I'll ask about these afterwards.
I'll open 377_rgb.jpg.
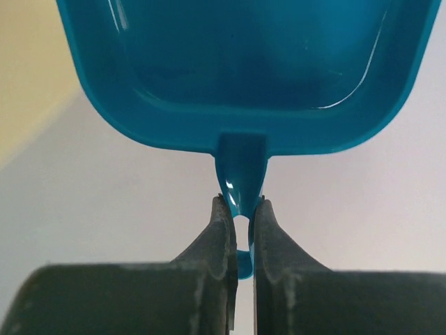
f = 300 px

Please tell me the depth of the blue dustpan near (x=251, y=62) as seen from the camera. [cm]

About 13 centimeters.

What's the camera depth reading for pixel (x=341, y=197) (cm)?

It's 24 centimeters away.

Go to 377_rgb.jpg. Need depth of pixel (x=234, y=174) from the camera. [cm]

I'd estimate 12 centimeters.

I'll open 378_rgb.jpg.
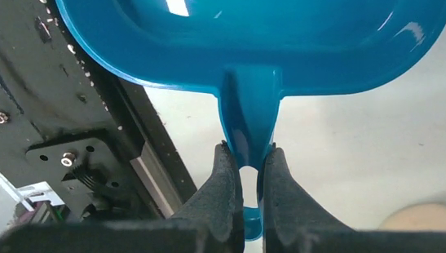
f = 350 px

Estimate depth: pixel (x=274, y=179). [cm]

That's 10 centimeters.

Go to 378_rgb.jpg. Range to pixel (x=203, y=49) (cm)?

The depth is 13 centimeters.

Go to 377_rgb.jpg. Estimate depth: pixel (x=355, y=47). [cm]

12 centimeters, roughly.

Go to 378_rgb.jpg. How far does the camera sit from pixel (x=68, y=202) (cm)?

Close to 33 centimeters.

